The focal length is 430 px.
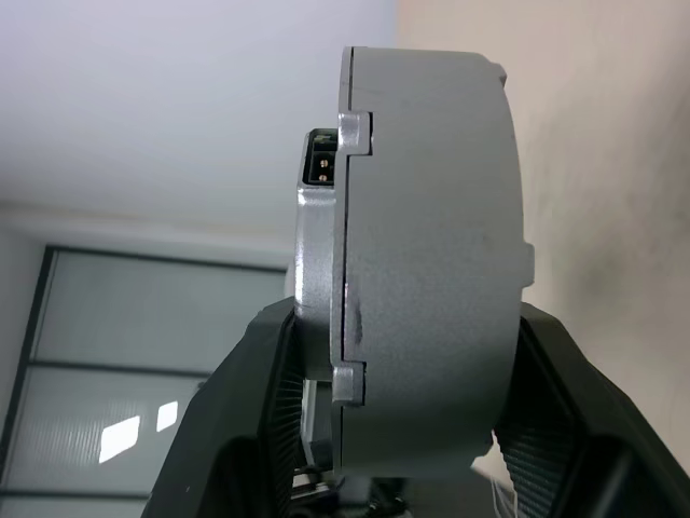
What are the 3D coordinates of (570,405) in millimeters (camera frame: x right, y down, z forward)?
(34, 22, 62)

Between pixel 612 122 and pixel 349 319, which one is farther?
pixel 612 122

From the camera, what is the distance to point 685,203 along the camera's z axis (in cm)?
14.4

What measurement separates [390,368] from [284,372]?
1.8 cm

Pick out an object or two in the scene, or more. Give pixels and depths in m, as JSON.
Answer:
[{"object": "lid", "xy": [315, 284], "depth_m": 0.082}]

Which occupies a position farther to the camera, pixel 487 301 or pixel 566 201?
pixel 566 201

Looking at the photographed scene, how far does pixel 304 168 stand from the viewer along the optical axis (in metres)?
0.089

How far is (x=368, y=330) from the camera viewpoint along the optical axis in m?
0.068

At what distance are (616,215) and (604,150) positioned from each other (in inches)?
1.23

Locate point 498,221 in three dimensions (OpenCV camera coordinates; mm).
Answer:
(26, -6, 70)

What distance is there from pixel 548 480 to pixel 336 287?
45mm

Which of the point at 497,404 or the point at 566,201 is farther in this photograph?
the point at 566,201

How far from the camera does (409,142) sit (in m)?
0.075

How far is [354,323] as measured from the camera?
68 mm

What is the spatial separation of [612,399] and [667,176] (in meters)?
0.130

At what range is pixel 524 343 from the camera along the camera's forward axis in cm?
7.6

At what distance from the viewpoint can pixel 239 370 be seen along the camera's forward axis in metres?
0.069

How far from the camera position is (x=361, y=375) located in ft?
0.226
